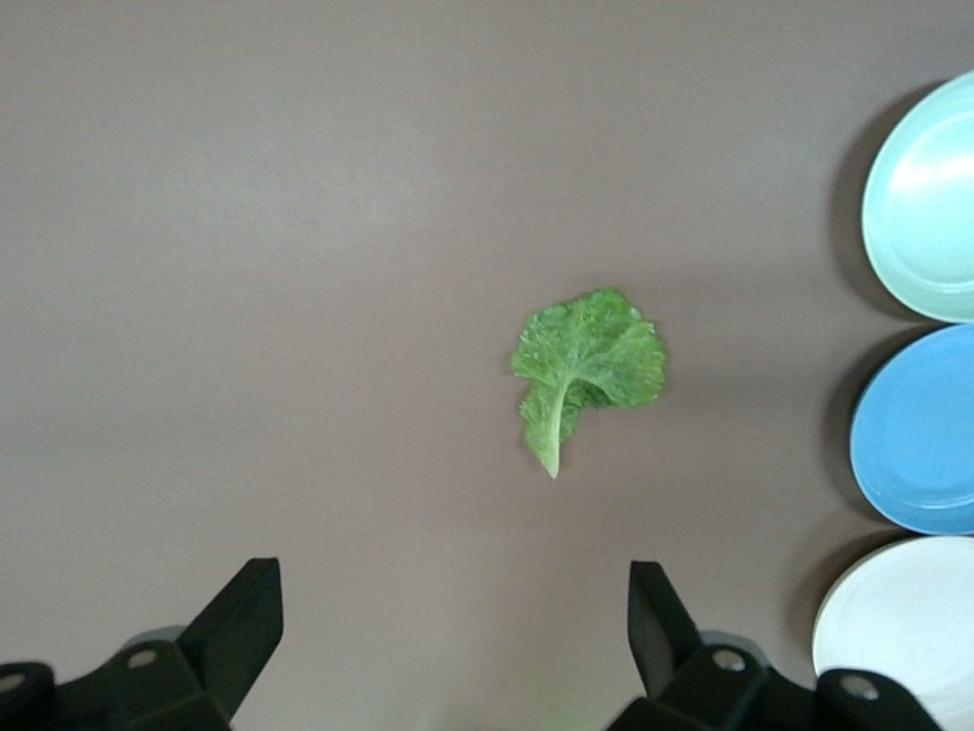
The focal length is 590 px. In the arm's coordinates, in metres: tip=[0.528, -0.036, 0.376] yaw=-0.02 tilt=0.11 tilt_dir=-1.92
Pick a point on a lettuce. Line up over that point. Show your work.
Lettuce: pixel (589, 354)
Going straight down, the gripper lands at: (495, 358)
Error right in the picture: about 0.084 m
Error up in the picture: about 0.006 m
Picture right, in the arm's axes = (cos(yaw), sin(yaw)) = (cos(-0.02), sin(-0.02)) = (1.000, -0.020)
Picture up, in the arm's axes = (-sin(yaw), cos(yaw)) = (0.020, 1.000)
Move = error right * picture right + error up * picture up = 0.084 * (1.000, -0.020) + 0.006 * (0.020, 1.000) = (0.084, 0.004) m
Target = tip + move = (0.528, -0.036) + (0.084, 0.004) = (0.612, -0.032) m
Length of the move = sqrt(0.084^2 + 0.004^2) = 0.084 m
Lined up before the move (within 0.02 m)? 0.084 >= 0.02, so no
